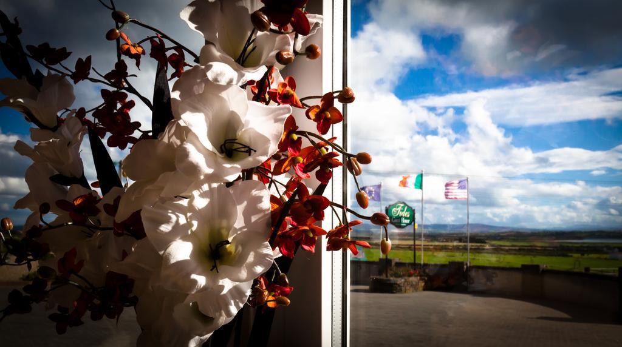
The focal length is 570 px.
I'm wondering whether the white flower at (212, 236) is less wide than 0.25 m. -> yes
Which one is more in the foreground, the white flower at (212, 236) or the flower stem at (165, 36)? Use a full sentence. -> In the depth comparison of the white flower at (212, 236) and the flower stem at (165, 36), the closer one is the white flower.
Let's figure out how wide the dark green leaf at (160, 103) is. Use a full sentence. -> For the dark green leaf at (160, 103), the width is 0.017 m.
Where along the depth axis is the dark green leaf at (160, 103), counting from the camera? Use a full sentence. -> From where the picture was taken, the dark green leaf at (160, 103) is about 0.590 m away.
